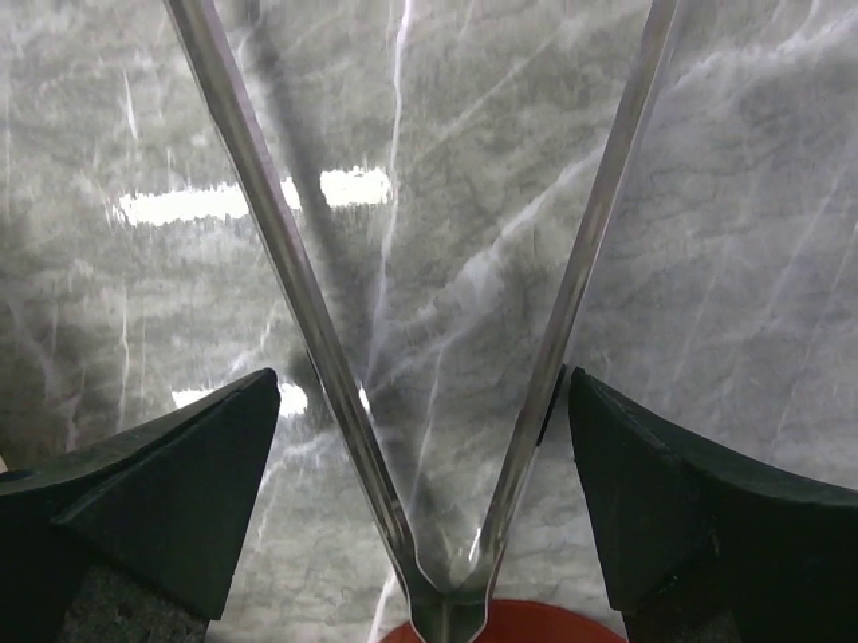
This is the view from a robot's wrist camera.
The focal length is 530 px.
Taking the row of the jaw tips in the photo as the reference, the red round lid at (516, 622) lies below it.
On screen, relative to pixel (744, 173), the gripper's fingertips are lower.
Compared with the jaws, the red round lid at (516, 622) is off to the right.
